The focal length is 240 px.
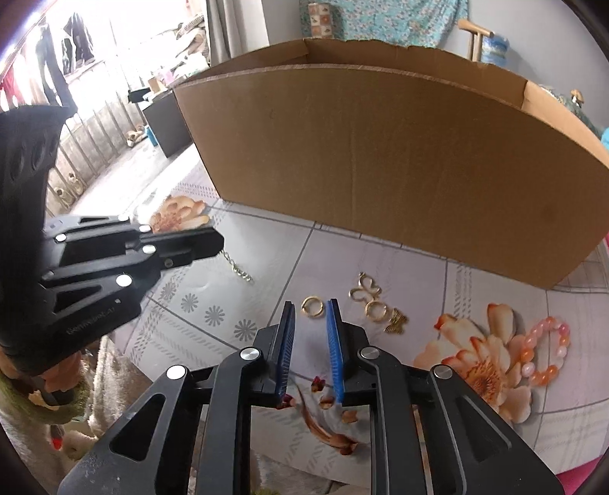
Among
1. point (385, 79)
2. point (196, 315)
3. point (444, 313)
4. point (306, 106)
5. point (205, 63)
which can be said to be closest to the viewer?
point (385, 79)

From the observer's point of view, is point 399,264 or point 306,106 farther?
point 399,264

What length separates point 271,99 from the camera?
102 millimetres

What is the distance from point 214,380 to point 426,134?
12.6 cm

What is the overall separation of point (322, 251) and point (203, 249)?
0.259ft

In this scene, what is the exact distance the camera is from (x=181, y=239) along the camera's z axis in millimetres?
123

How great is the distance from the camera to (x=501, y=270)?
123 mm

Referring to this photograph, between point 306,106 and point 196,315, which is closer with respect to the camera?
point 306,106

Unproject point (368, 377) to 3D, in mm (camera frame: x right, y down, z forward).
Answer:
(21, 43, 68)

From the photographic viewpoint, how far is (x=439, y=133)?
7.9cm

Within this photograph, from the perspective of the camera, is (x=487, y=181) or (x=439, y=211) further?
(x=439, y=211)

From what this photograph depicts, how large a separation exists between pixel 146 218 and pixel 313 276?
19.0cm

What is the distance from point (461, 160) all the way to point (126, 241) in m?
0.186

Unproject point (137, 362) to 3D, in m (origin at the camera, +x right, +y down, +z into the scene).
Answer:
(-0.123, 0.083, 0.126)

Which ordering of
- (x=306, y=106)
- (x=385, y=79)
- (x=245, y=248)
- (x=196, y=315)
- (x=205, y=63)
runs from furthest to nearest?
(x=205, y=63)
(x=245, y=248)
(x=196, y=315)
(x=306, y=106)
(x=385, y=79)

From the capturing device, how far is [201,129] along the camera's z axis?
0.140 m

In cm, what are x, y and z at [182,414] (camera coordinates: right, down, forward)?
(-3.7, 4.9, 5.0)

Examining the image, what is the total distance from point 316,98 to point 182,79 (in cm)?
160.9

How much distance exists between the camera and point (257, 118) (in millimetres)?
116

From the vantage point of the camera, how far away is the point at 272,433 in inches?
3.82

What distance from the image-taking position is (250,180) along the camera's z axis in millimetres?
167

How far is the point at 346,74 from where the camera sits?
7.6 cm

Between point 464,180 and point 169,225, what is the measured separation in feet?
0.761
